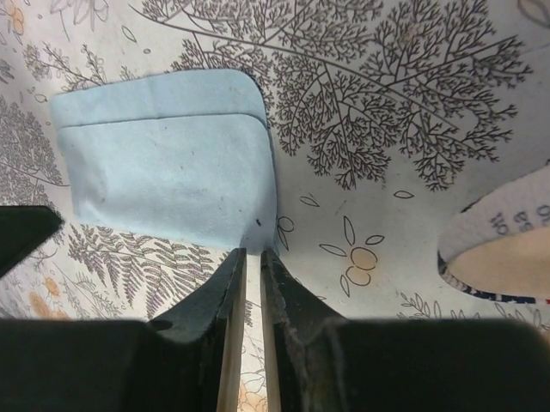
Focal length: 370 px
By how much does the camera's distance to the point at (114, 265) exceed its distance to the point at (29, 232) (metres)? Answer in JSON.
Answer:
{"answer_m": 0.066}
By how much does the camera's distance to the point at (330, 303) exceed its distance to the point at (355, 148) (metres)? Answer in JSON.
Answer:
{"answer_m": 0.030}
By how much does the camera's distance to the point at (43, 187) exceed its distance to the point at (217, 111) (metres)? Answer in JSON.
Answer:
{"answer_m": 0.096}
